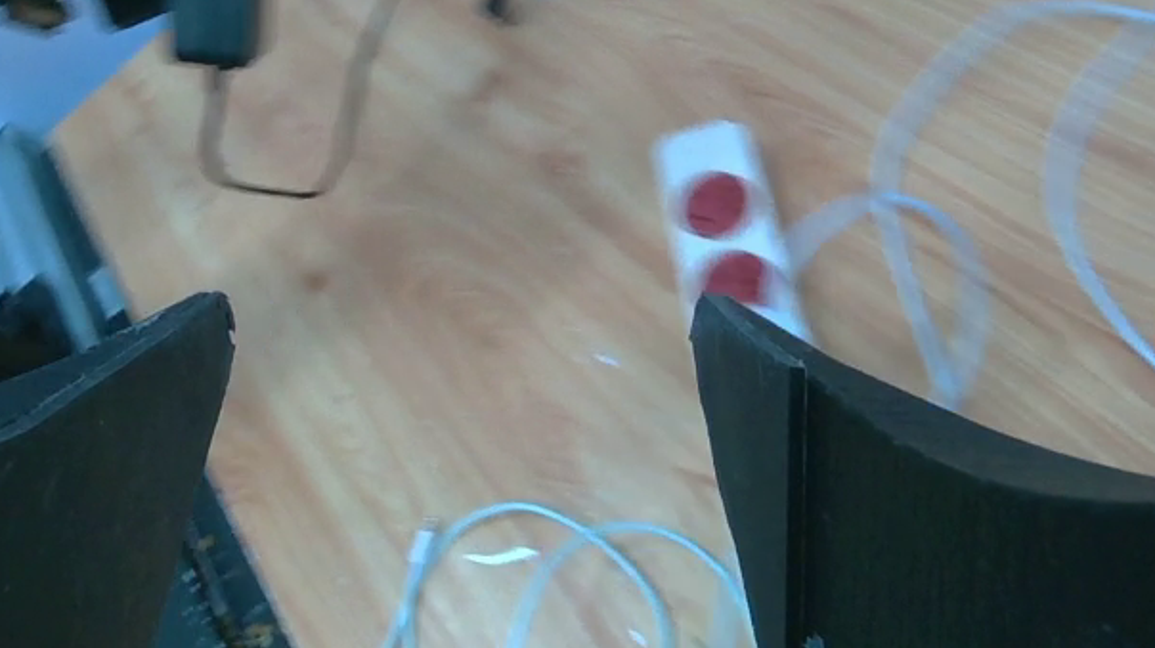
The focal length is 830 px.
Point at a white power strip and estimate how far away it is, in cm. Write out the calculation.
Position in the image: (727, 241)
Edges: (672, 253), (778, 225)
Apparent span = √((778 - 672)² + (253 - 225)²) = 110 px
True span ≈ 5.0 cm
Depth = focal length · true span / apparent span = 830 · 5.0 / 110 = 37.7 cm
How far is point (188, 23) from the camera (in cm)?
30.6
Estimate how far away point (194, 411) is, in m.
0.131
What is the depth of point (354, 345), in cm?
48.1
